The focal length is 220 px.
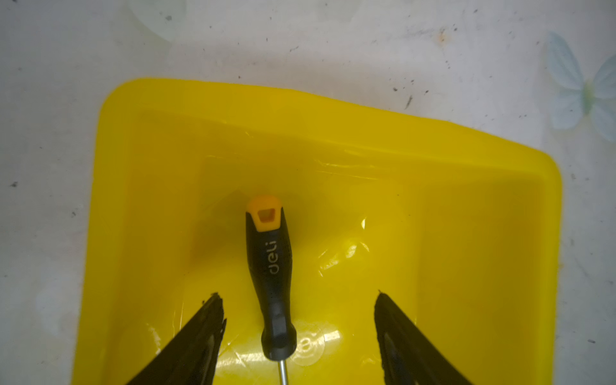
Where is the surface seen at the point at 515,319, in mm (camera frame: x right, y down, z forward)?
(100, 58, 101)

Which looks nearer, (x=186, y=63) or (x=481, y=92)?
(x=186, y=63)

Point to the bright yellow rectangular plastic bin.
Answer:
(266, 91)

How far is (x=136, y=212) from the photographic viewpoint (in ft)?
0.262

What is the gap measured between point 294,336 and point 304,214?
0.221 feet

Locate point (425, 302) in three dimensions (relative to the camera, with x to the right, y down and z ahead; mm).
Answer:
(86, 75, 151)

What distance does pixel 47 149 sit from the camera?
126 millimetres

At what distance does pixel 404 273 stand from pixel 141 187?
16.6cm

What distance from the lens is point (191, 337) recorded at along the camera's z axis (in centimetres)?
7.0

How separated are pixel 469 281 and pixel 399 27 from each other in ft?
0.579

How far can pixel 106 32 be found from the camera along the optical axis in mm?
134

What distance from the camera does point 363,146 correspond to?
0.085 metres

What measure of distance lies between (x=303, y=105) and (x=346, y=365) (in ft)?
0.547

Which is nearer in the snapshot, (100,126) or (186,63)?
(100,126)

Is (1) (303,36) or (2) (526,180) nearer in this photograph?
(2) (526,180)

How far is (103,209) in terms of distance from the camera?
0.070m

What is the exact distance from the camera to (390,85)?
167 mm

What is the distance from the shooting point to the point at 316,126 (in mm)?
82
